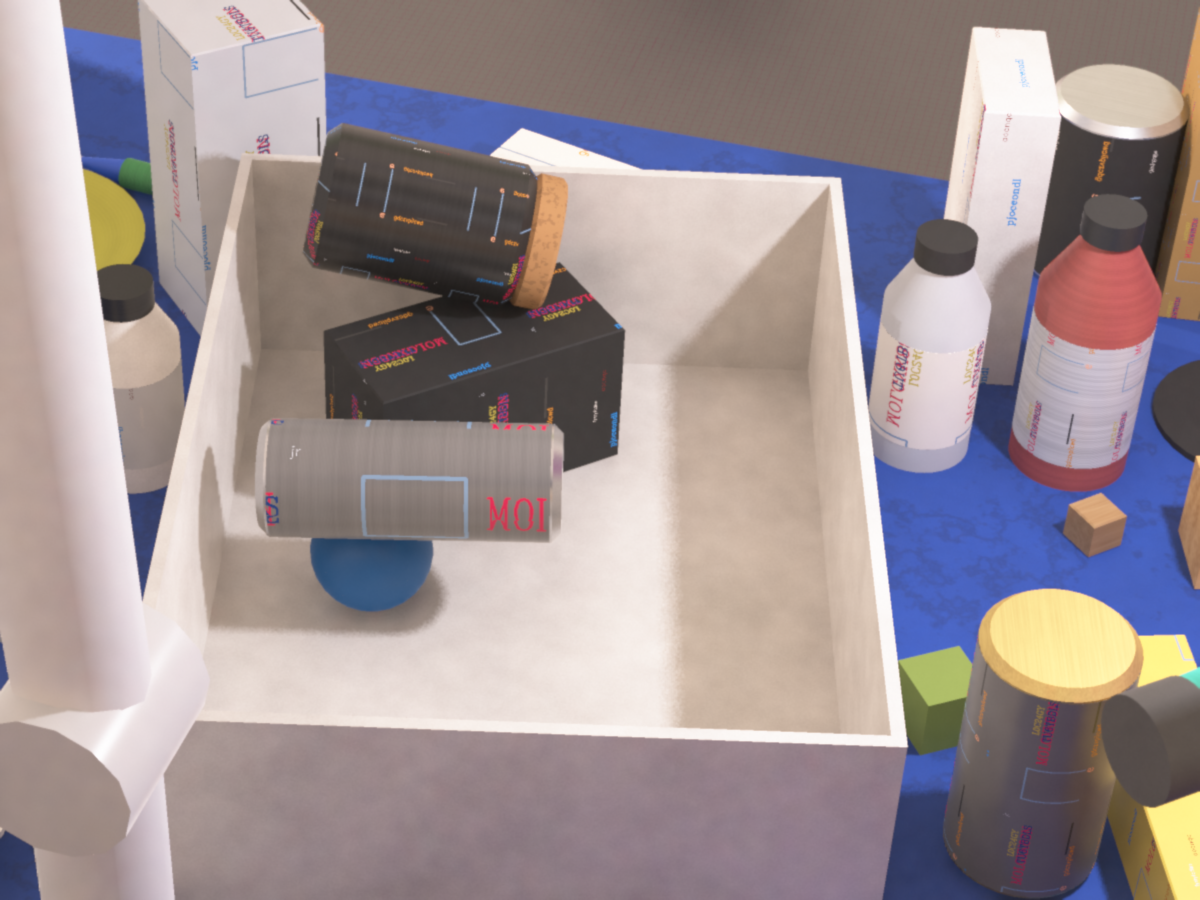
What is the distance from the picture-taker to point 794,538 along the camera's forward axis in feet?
4.112

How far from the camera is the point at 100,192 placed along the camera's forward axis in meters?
1.445

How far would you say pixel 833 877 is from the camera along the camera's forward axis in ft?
3.365

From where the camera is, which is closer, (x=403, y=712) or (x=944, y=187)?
(x=403, y=712)

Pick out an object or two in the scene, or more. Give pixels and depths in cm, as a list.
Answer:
- can (409, 480): 112.0 cm
- bottle (1087, 352): 124.2 cm

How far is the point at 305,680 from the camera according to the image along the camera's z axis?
116.1 cm

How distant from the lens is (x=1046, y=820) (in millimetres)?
1047

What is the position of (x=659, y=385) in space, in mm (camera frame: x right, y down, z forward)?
(31, -34, 1345)

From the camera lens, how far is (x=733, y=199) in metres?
1.294

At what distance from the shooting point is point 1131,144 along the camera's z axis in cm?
136.3

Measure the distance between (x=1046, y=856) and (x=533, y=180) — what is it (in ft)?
1.316

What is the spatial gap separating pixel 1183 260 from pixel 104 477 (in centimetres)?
76.4

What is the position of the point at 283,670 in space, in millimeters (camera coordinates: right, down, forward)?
(-143, 100, 1166)

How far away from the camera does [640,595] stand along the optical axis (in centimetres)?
121.6

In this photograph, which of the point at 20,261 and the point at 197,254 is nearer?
the point at 20,261

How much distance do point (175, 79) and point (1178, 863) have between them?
61.4 cm

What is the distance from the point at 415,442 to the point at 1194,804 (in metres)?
0.365

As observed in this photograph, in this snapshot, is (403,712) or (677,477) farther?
(677,477)
